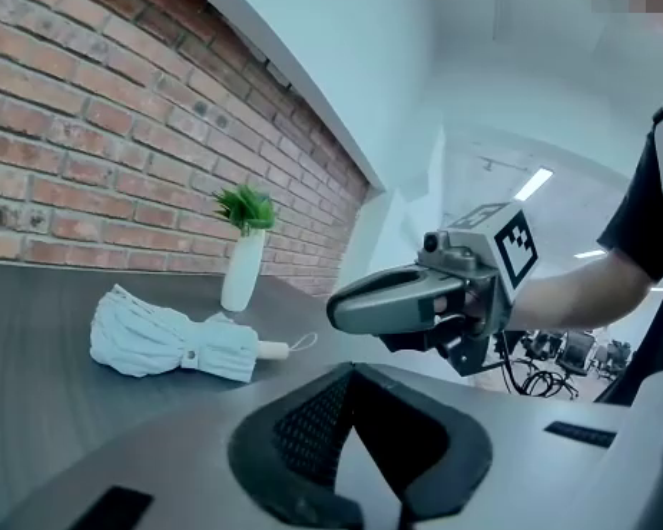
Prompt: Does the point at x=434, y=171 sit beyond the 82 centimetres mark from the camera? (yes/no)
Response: yes

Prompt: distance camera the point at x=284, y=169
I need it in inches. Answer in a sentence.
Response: From the lens, the point at x=284, y=169 is about 31.4 inches away.

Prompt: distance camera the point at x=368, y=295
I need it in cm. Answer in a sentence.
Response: In this image, the depth of the point at x=368, y=295 is roughly 14.5 centimetres.

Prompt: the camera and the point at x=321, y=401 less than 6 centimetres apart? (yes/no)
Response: no

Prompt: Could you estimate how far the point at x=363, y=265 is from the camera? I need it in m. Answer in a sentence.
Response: In camera coordinates, the point at x=363, y=265 has a depth of 1.440 metres.

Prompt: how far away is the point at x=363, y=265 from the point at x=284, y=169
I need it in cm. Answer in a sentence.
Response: Measured point to point, the point at x=284, y=169 and the point at x=363, y=265 are 84.4 centimetres apart.

